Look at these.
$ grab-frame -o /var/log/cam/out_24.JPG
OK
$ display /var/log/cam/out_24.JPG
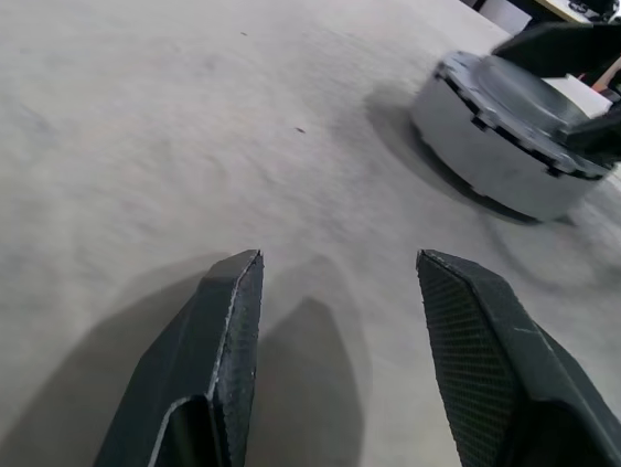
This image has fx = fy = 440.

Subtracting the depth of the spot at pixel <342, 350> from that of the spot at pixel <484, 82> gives 9.1 cm.
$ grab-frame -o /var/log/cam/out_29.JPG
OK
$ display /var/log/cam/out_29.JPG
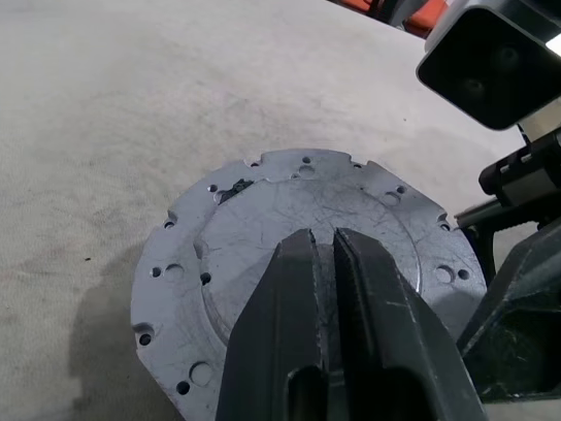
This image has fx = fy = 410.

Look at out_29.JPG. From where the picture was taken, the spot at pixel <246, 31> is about 33.0 cm away.
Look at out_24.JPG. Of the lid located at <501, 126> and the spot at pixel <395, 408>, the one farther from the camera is the lid located at <501, 126>.
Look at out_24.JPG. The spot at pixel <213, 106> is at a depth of 15.3 cm.
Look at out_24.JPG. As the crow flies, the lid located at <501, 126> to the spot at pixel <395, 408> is 12.7 cm.
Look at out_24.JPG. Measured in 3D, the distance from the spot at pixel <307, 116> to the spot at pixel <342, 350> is 10.6 cm.
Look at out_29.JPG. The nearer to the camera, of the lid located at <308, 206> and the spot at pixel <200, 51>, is the lid located at <308, 206>.
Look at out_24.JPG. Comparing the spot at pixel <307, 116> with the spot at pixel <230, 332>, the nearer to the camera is the spot at pixel <230, 332>.
